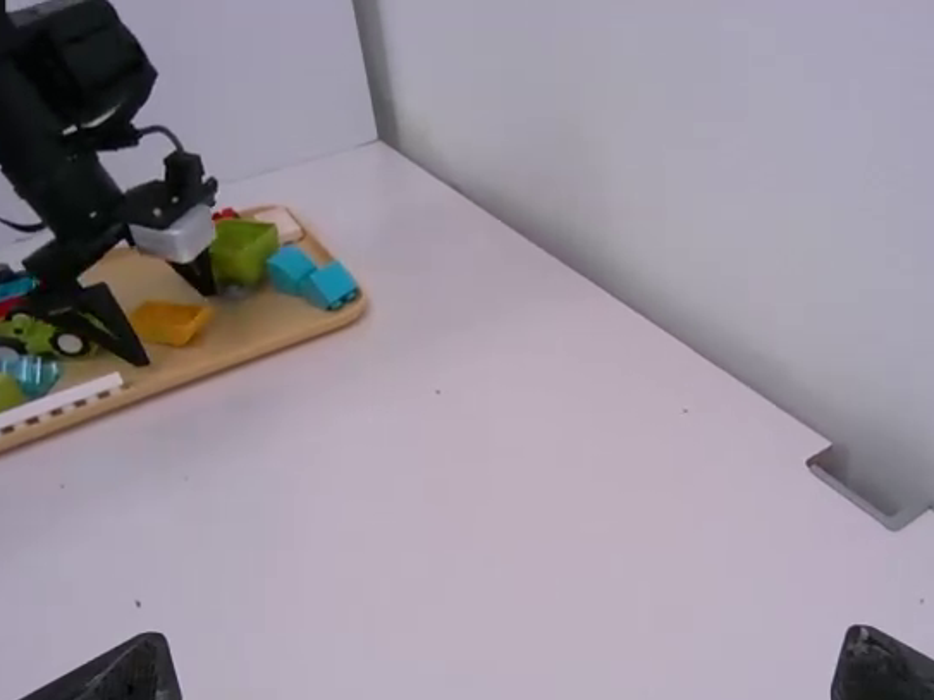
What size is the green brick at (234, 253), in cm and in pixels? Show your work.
Actual span ≈ 5.2 cm
Opposite edges: (210, 253), (272, 253)
Span in pixels = 272 - 210 = 62 px
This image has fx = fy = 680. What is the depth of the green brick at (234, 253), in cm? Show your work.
Distance = focal length * actual span / span in pixels = 680 * 5.2 / 62 = 57.0 cm
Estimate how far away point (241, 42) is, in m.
0.751
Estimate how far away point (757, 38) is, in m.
0.394
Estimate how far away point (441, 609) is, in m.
0.354
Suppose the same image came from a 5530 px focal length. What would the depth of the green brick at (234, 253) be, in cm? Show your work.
Distance = focal length * actual span / span in pixels = 5530 * 5.2 / 62 = 463.8 cm
